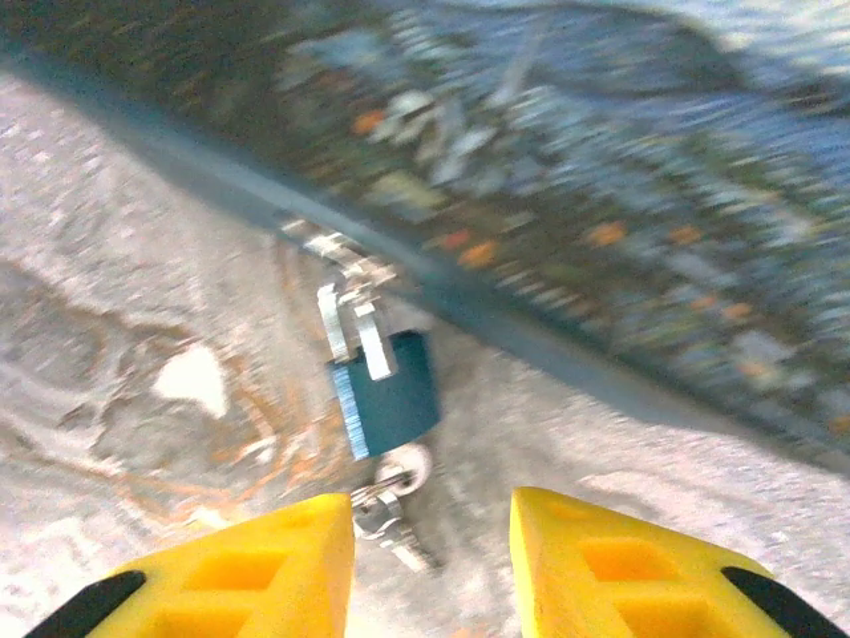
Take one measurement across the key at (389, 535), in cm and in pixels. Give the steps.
Physical size ~ 2.0 cm
Edges: (368, 502), (410, 568)
Size in the image = sqrt((410 - 368)**2 + (568 - 502)**2) = 78 px
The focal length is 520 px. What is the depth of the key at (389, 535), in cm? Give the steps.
Distance = focal length * physical size / size in the image = 520 * 2.0 / 78 = 13.3 cm
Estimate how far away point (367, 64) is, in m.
0.069
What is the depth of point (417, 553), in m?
0.135
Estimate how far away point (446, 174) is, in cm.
6.7
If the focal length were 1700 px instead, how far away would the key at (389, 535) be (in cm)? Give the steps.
Distance = focal length * physical size / size in the image = 1700 * 2.0 / 78 = 43.6 cm
